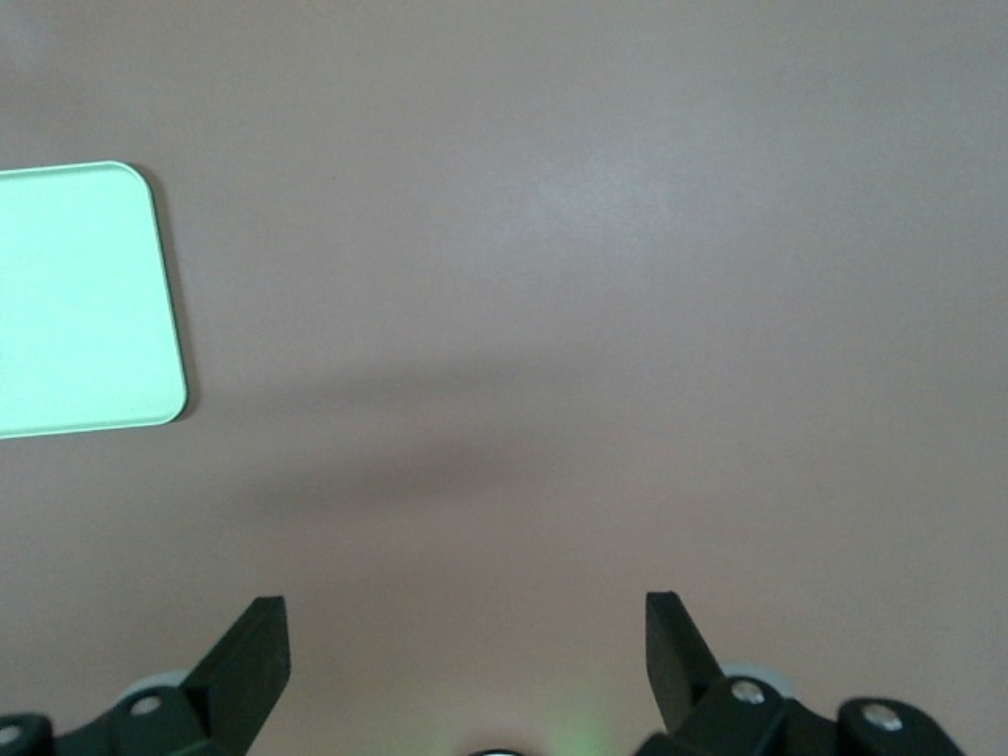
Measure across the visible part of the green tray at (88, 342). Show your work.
Real size ≈ 26.7 cm
Edges: (72, 166), (94, 428)
Size in pixels = √((94 - 72)² + (428 - 166)²) = 263 px
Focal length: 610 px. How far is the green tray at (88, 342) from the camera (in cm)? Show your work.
Depth = focal length · real size / size in pixels = 610 · 26.7 / 263 = 61.9 cm
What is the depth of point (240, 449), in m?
0.645
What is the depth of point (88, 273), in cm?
61.4
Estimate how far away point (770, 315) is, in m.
0.610
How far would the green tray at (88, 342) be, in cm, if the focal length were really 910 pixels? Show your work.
Depth = focal length · real size / size in pixels = 910 · 26.7 / 263 = 92.4 cm
